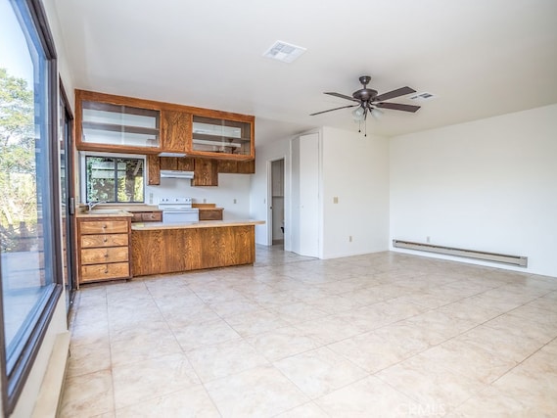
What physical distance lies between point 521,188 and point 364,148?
9.16 ft

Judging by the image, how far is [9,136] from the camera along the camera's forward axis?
1330 mm

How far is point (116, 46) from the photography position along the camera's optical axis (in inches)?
113

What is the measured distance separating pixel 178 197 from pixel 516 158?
655cm

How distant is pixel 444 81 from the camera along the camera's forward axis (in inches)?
139

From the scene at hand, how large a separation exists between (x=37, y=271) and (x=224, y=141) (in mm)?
3430

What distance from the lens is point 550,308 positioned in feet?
10.1

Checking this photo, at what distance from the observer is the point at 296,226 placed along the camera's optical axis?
6.38 meters

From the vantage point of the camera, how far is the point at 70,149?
3708 mm

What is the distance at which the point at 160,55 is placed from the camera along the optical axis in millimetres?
3013

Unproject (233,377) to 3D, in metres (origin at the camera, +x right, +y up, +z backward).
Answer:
(-0.28, -1.07, -1.94)

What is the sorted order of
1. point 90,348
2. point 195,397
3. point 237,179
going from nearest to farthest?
point 195,397
point 90,348
point 237,179

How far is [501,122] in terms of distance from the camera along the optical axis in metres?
4.84

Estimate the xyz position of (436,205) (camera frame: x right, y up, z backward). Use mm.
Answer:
(3091, 77, -5838)

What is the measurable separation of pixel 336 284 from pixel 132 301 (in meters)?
2.46

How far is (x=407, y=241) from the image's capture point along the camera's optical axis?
6357 mm

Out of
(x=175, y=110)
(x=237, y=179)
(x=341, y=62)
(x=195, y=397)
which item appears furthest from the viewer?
(x=237, y=179)

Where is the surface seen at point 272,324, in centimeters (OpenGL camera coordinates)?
(-5, -104, -274)

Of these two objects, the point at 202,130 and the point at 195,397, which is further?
the point at 202,130

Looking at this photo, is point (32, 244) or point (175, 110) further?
point (175, 110)

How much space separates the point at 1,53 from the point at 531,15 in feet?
10.9

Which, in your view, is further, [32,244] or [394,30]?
[394,30]

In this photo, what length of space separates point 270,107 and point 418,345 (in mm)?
3643
